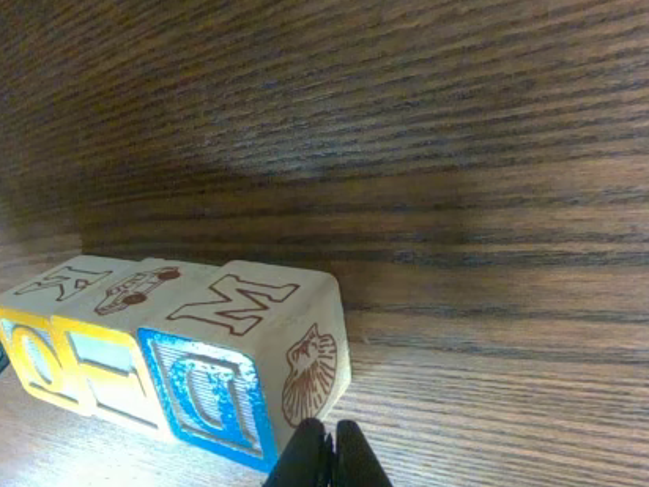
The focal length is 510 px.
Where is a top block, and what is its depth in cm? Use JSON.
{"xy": [244, 344], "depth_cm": 8.8}
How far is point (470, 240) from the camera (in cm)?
9.1
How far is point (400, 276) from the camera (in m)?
0.101
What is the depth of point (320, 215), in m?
0.105
